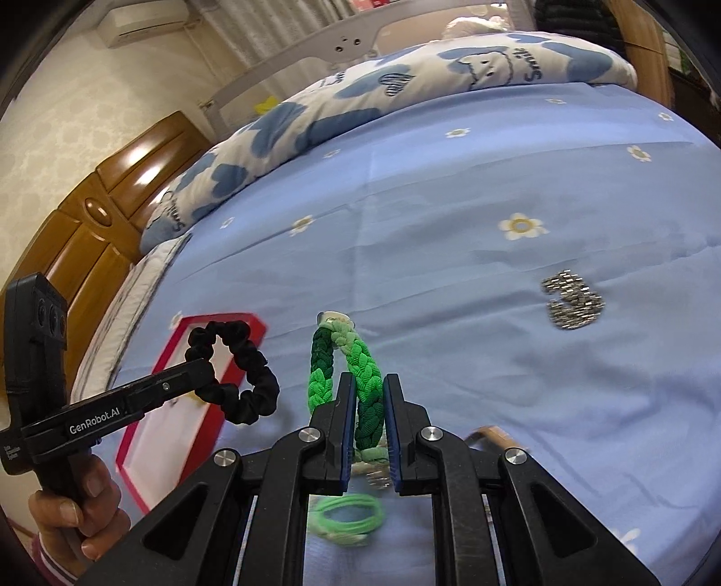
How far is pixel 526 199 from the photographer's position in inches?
10.38

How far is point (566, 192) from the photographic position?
0.797 ft

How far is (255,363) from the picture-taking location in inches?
7.51

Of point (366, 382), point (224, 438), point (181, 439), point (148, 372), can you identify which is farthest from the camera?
point (148, 372)

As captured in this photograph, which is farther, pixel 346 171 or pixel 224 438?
pixel 346 171

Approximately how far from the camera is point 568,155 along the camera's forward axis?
276 millimetres

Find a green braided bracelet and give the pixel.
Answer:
[356, 356]

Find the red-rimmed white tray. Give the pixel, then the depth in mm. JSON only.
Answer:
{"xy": [162, 433], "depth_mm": 282}

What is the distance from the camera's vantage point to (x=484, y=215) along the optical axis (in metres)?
0.275

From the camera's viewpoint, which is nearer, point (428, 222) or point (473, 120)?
point (428, 222)

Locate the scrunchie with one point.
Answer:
(244, 374)

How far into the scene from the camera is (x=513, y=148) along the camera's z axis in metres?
0.334

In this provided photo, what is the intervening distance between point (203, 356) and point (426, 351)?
0.173 metres

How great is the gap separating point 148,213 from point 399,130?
46.81 inches

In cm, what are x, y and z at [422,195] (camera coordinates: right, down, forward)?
(7.4, -15.2, 34.3)

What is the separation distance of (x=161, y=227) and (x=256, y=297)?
0.811m

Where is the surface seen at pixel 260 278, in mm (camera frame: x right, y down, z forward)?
(-160, -46, 395)

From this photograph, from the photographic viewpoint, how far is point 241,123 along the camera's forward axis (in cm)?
128.9

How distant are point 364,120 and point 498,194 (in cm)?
53.6

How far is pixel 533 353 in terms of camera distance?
17.3 centimetres
